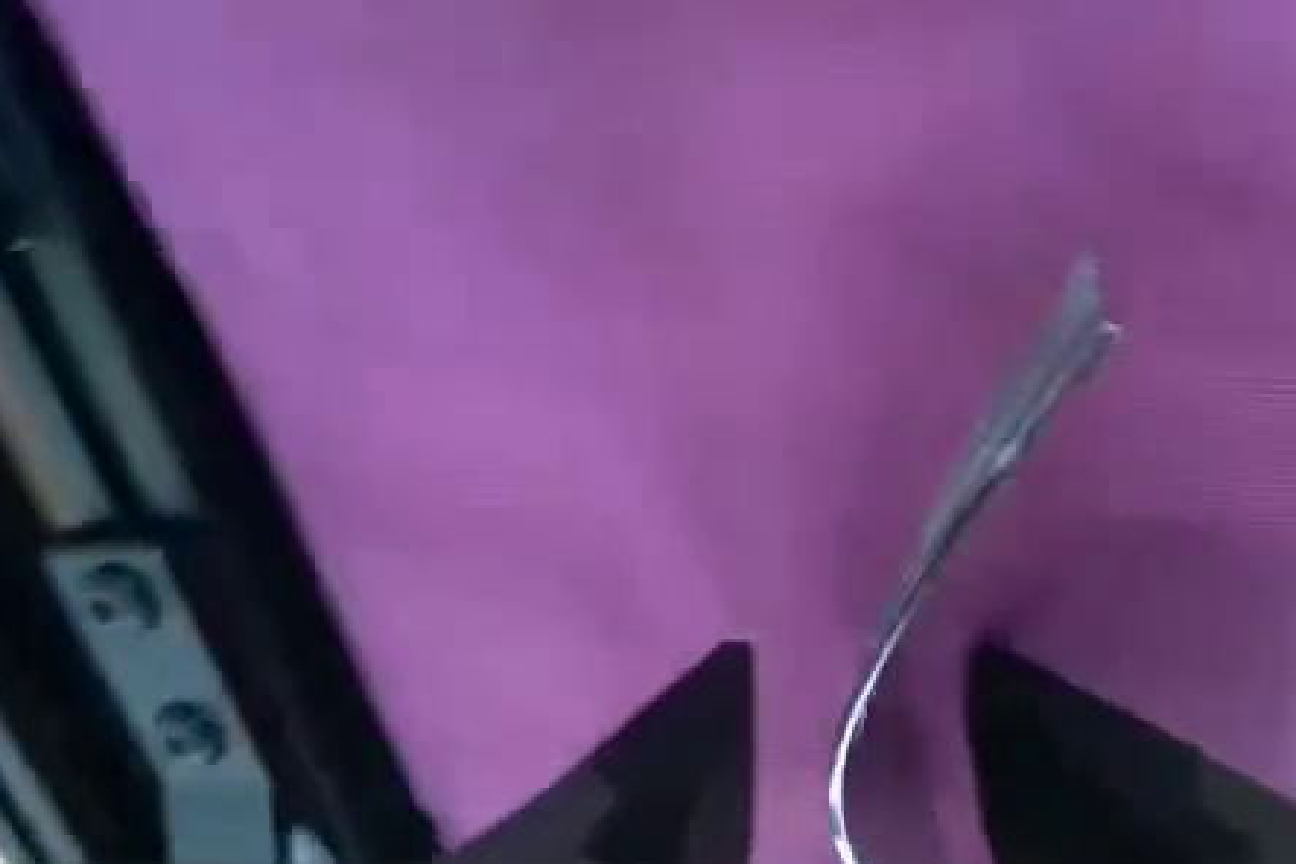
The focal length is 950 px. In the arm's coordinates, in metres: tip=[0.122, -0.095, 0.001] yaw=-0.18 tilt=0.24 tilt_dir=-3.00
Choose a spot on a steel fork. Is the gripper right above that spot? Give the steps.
Steel fork: pixel (973, 506)
Where the gripper would land: (882, 675)
Gap right in the picture ≈ 0.009 m
Gap up in the picture ≈ 0.024 m
Picture right, in the arm's axes = (cos(yaw), sin(yaw)) = (cos(-0.18), sin(-0.18)) = (0.984, -0.179)
Picture up, in the arm's axes = (-sin(yaw), cos(yaw)) = (0.179, 0.984)
Move = gap right × picture right + gap up × picture up = 0.009 × (0.984, -0.179) + 0.024 × (0.179, 0.984) = (0.013, 0.022) m
Goal = tip + move = (0.122, -0.095) + (0.013, 0.022) = (0.135, -0.073) m
Length of the move = √(0.013² + 0.022²) = 0.026 m
Lined up (within 0.02 m)? 0.026 ≥ 0.02, so no
